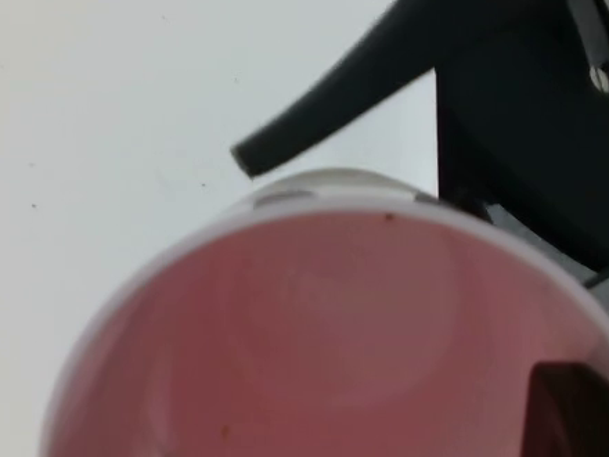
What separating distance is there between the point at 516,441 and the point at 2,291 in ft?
0.844

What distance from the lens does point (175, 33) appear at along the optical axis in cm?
50.2

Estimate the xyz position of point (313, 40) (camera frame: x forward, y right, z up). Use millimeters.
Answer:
(588, 6, 132)

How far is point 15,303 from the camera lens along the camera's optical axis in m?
0.343

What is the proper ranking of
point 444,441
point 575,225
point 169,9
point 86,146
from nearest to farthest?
point 444,441 → point 86,146 → point 169,9 → point 575,225

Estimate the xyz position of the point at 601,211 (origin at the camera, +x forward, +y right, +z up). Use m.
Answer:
(1.437, 0.497, 0.030)

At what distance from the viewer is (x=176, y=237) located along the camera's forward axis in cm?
41.4

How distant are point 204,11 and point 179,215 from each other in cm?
17.0

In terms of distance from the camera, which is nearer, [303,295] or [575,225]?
[303,295]

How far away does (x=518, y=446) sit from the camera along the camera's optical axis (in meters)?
0.139

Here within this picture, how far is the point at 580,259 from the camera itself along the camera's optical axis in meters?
1.429

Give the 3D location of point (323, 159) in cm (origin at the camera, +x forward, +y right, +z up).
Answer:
(51.9, 1.2, 4.2)

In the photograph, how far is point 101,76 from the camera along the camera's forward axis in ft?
1.459

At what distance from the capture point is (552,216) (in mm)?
1377

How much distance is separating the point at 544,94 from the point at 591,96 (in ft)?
0.548

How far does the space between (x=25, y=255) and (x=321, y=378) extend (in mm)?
234

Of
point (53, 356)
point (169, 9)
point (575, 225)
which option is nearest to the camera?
point (53, 356)

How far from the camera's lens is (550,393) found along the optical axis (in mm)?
106

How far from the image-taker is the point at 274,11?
579mm

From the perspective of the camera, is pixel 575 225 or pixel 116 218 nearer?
pixel 116 218

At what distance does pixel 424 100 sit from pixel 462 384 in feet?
1.642

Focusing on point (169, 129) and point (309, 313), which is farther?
point (169, 129)

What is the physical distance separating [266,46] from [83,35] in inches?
5.34
